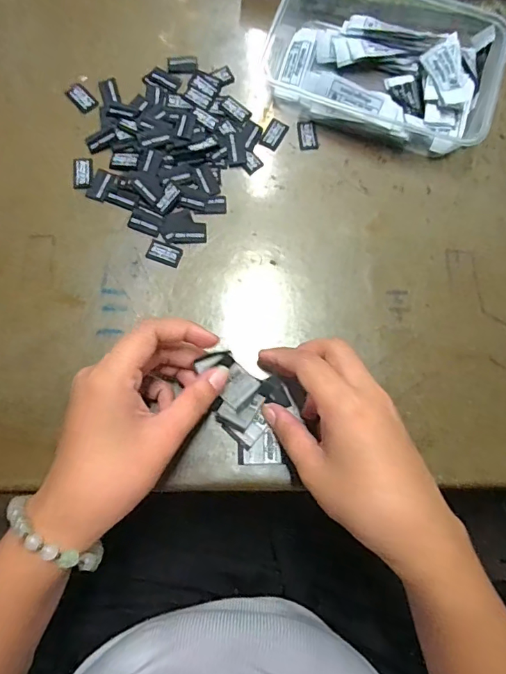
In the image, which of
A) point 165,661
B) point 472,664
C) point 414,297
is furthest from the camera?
point 414,297

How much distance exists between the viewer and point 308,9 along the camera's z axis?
0.390m

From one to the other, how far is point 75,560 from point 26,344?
15.0 centimetres

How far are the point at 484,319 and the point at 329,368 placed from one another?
14.2 cm

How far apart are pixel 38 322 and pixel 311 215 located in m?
0.212

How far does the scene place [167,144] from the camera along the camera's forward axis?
0.351 m

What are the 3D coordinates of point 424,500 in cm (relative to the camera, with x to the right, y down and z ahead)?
(8.7, 8.3, 23.7)

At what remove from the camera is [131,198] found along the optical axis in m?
0.347

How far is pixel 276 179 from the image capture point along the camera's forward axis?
0.358 metres

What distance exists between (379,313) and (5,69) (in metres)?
0.351

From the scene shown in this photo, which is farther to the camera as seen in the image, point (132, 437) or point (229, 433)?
point (229, 433)

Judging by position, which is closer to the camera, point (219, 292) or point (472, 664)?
point (472, 664)

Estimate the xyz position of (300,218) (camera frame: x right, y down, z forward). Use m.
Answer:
(0.036, -0.090, 0.352)

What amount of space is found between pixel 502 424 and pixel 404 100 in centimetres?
25.6

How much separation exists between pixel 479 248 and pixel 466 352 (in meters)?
0.081

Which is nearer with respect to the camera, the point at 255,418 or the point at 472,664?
the point at 472,664

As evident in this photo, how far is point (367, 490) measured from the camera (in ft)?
0.778

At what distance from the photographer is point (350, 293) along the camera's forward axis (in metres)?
0.340

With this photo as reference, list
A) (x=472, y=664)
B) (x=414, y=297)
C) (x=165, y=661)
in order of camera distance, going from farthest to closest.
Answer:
(x=414, y=297), (x=165, y=661), (x=472, y=664)

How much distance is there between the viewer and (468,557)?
0.247 metres

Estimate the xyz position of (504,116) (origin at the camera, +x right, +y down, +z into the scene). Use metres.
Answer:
(0.202, -0.177, 0.372)

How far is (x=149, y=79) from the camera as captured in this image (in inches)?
14.51

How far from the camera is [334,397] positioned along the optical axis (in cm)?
25.1
